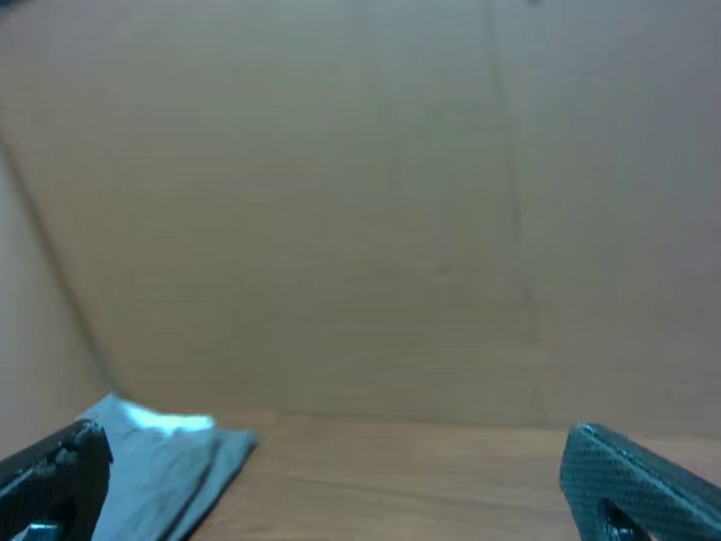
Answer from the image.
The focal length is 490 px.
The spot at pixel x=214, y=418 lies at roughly 86 cm from the camera.
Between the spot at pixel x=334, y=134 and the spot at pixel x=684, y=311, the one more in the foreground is the spot at pixel x=684, y=311.
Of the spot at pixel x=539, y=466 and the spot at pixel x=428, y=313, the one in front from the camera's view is the spot at pixel x=539, y=466.
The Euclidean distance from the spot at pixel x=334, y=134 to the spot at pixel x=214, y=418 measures 55 cm.
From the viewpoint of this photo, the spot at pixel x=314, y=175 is 66 cm away.
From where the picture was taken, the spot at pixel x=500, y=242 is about 60 cm away.
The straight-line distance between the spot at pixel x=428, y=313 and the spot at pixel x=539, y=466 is 23 cm.
